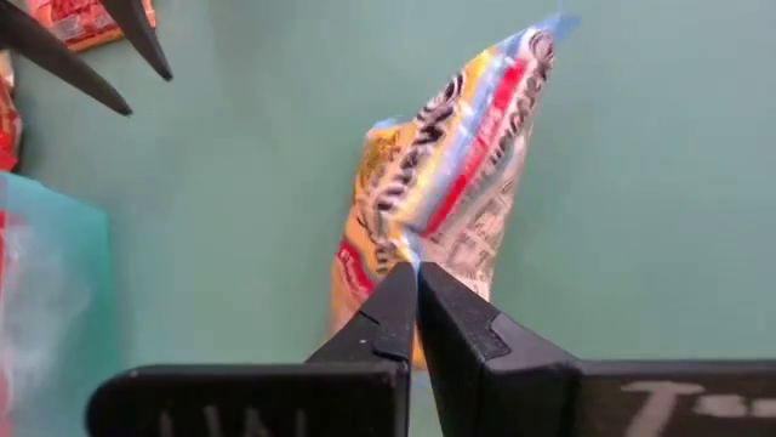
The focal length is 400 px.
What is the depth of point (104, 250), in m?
0.29
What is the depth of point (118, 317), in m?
0.28
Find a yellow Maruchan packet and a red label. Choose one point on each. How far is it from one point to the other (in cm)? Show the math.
Yellow Maruchan packet: pixel (440, 168), depth ≈ 12.7 cm
Red label: pixel (513, 74), depth ≈ 13.0 cm
Offset in the image plane ≈ 4.0 cm
Depth offset = 13.0 - 12.7 = 0.3 cm
Total distance = √(offset in the image plane² + depth offset²) = √(4.0² + 0.3²) = 4.0 cm
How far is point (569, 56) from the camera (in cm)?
20.0
